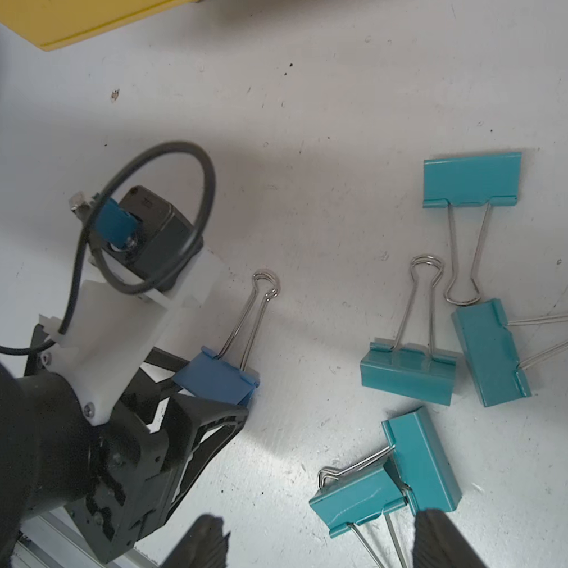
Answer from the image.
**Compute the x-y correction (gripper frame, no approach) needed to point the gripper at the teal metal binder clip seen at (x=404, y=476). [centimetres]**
The in-plane displacement from the gripper axis to the teal metal binder clip seen at (x=404, y=476) amounts to 6.1 centimetres to the right and 8.0 centimetres down.

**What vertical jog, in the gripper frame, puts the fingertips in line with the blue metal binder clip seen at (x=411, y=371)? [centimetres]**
In the end effector's frame, the vertical correction needed to align with the blue metal binder clip seen at (x=411, y=371) is 3.0 centimetres down.

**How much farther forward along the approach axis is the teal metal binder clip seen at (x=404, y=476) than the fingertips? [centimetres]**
The along-axis distance from the fingertips to the teal metal binder clip seen at (x=404, y=476) works out to 8.2 centimetres.

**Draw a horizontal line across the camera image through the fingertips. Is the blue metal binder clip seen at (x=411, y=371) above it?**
Yes.

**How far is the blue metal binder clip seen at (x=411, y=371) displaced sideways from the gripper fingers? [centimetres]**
The sideways correction needed to align the end effector with the blue metal binder clip seen at (x=411, y=371) is 6.3 centimetres to the right.

